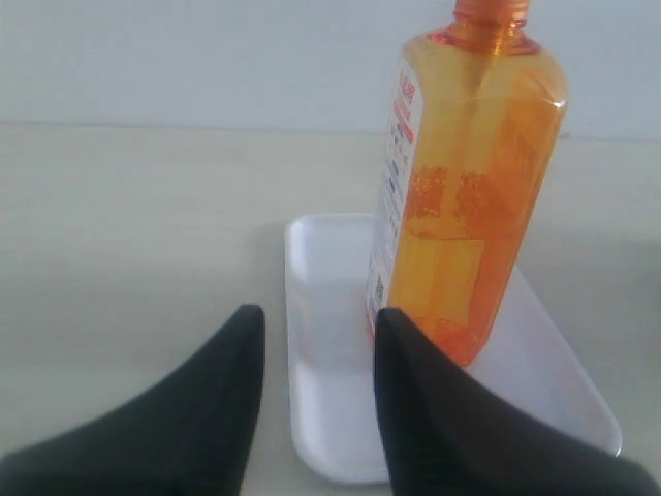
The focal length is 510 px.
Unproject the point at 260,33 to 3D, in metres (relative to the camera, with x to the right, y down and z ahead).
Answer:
(-0.080, -0.228, 0.612)

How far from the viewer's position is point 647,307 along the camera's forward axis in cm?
41.5

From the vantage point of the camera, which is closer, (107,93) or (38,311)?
(38,311)

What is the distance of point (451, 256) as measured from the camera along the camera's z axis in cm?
29.7

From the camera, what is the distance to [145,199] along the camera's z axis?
522mm

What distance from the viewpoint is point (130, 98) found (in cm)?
65.2

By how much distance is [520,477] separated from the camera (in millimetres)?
61

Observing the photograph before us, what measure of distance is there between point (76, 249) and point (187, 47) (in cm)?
29.5

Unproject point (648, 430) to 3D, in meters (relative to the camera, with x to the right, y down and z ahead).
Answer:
(0.197, 0.127, 0.316)

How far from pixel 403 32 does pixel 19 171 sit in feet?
1.527

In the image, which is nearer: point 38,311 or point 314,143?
point 38,311

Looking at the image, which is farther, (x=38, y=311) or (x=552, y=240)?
(x=552, y=240)

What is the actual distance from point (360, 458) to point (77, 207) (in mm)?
372

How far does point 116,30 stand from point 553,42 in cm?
52.6

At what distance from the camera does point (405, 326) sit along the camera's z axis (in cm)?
11.3

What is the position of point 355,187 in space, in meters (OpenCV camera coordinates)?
(0.031, -0.041, 0.565)

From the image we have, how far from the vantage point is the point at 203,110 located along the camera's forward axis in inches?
26.16

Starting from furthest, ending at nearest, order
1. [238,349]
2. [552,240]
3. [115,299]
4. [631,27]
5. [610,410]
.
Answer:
[631,27], [552,240], [115,299], [610,410], [238,349]

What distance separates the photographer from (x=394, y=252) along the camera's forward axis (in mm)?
299

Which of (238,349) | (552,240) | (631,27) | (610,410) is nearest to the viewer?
(238,349)

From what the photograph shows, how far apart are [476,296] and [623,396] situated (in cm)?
12.4

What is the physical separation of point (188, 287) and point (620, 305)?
1.142ft

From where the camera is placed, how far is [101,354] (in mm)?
348
